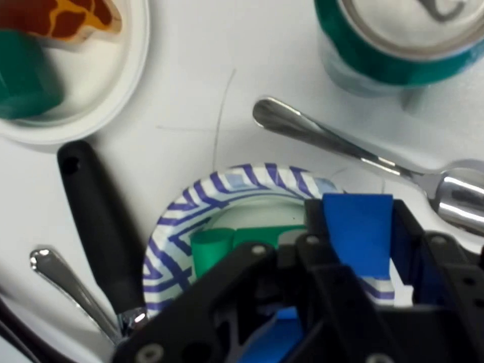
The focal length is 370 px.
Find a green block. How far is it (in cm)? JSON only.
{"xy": [14, 76], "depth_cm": 20.9}
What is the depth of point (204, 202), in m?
0.207
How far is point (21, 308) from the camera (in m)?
0.275
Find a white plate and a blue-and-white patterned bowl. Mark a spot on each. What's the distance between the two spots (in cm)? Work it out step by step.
White plate: pixel (100, 67), depth ~ 23.6 cm
Blue-and-white patterned bowl: pixel (252, 180), depth ~ 20.1 cm
Offset across the image ~ 12.4 cm
Depth offset = 23.6 - 20.1 = 3.5 cm
Total distance = sqrt(offset across the image**2 + depth offset**2) = sqrt(12.4**2 + 3.5**2) = 12.9 cm
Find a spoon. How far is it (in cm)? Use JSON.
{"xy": [472, 202], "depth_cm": 21.7}
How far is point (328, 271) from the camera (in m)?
0.101
